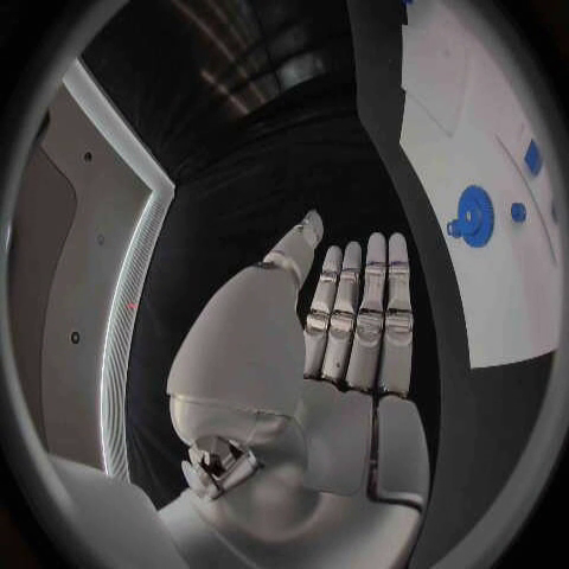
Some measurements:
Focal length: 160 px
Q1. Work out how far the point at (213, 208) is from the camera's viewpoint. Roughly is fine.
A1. 104 cm

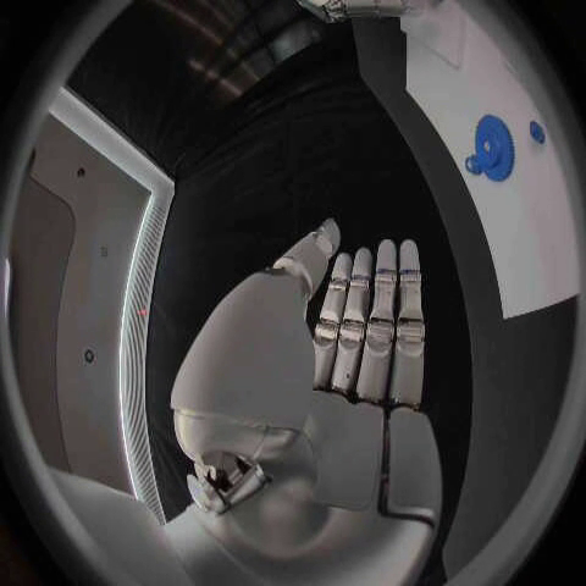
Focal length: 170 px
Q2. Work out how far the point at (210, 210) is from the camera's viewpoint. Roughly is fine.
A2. 99 cm

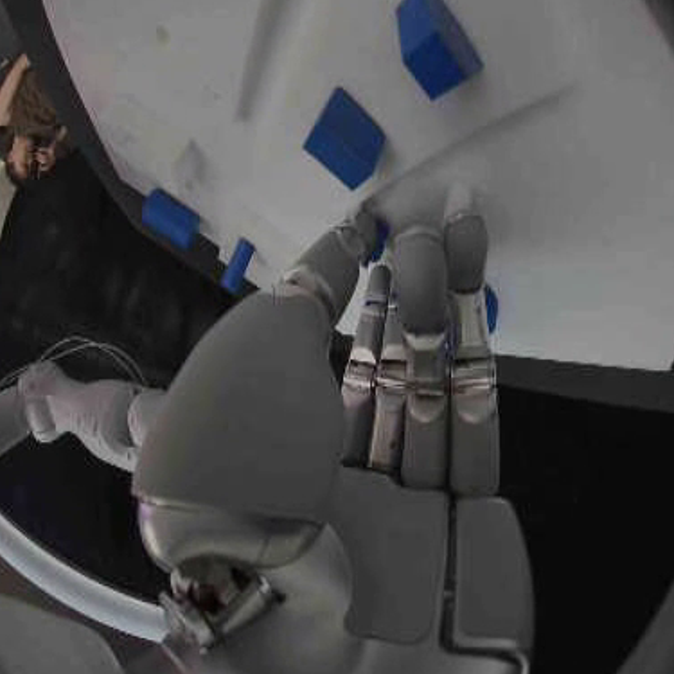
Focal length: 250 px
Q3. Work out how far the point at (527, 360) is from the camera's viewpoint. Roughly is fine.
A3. 19 cm

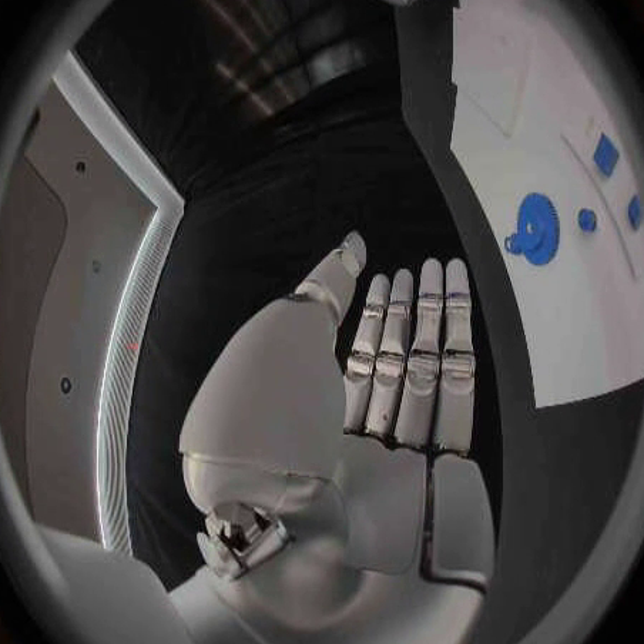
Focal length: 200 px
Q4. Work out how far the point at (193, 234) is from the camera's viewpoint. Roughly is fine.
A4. 121 cm

